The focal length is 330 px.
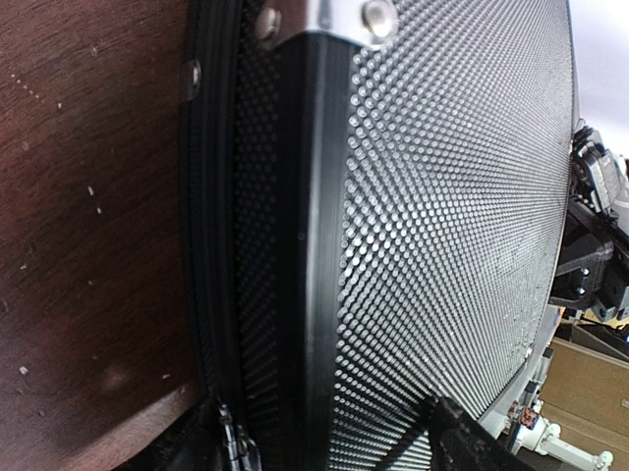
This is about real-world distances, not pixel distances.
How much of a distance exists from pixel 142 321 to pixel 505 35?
0.160 m

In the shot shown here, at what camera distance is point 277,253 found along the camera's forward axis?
6.3 centimetres

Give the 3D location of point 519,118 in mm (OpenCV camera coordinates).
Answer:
(79, -52, 111)

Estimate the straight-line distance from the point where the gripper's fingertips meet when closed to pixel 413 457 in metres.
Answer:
0.043

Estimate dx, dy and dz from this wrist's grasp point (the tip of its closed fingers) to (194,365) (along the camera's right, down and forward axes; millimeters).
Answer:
(-46, -11, 11)

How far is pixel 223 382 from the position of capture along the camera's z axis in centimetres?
8.8

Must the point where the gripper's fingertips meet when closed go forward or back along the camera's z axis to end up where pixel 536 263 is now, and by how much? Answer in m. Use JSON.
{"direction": "forward", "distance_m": 0.059}

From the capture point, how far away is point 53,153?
0.063 m

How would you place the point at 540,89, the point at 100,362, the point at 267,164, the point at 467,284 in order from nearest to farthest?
1. the point at 267,164
2. the point at 100,362
3. the point at 467,284
4. the point at 540,89

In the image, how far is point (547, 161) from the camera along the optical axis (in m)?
0.141

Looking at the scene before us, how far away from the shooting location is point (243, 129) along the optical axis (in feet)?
0.218

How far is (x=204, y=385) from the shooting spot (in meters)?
0.101

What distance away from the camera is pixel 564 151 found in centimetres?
16.1

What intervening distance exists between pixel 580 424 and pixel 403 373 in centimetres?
288.3

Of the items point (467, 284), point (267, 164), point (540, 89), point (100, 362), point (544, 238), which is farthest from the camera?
point (544, 238)

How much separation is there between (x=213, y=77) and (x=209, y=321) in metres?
0.065

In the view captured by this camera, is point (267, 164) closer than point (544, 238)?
Yes

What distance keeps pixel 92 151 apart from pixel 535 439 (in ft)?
3.457

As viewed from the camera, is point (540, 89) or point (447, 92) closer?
point (447, 92)

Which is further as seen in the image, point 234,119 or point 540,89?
point 540,89

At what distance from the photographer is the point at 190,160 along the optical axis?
8.2 centimetres

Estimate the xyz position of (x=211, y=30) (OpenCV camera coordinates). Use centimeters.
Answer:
(-2.8, -5.5, 6.9)

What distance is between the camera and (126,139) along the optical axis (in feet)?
0.248

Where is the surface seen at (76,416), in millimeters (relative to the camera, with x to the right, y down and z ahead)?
(-81, 56, 78)

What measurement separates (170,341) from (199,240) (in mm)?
38

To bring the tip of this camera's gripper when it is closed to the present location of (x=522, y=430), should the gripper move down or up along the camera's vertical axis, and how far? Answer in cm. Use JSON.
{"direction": "down", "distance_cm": 41.0}

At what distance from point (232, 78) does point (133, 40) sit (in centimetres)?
3.6
